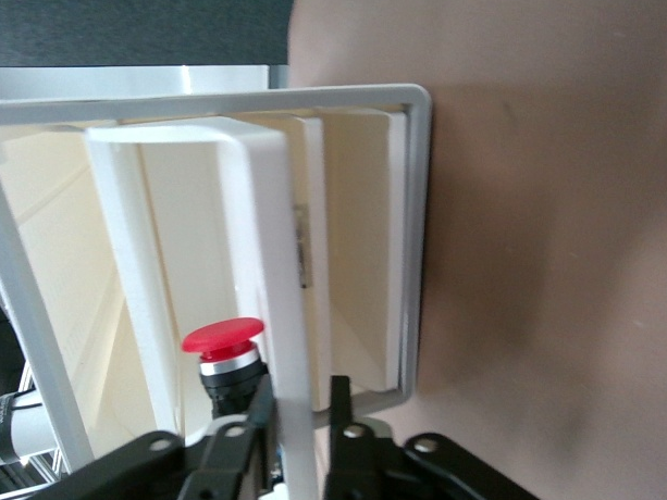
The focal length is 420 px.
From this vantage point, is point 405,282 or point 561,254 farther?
point 405,282

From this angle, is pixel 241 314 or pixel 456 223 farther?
pixel 241 314

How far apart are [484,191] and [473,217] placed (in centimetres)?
2.0

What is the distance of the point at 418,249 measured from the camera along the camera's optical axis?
34.5cm

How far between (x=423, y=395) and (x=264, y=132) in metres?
0.322

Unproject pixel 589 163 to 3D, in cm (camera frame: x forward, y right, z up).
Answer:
(19.2, 11.7, 4.0)

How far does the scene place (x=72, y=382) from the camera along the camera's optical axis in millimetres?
305

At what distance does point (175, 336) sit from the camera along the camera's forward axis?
37.5cm

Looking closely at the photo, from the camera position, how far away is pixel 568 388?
0.717 feet

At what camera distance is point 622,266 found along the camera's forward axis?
18.2cm

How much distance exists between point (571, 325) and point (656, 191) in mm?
78

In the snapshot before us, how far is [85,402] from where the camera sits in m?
0.326

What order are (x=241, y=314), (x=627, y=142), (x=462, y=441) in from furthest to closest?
(x=241, y=314), (x=462, y=441), (x=627, y=142)

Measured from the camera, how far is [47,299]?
0.287 meters

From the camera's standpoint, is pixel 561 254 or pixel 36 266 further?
pixel 36 266

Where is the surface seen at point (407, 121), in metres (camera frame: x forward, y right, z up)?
(0.310, 0.054, 0.094)

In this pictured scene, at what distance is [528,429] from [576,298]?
9.5 cm

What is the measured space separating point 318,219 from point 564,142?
0.539 ft

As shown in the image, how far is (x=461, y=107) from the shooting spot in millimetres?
275

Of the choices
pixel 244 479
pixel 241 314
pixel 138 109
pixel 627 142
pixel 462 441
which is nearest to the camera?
pixel 244 479

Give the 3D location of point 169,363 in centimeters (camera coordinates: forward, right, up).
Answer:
(32.4, -12.8, -8.8)

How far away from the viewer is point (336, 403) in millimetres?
139

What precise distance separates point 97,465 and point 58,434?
252 millimetres
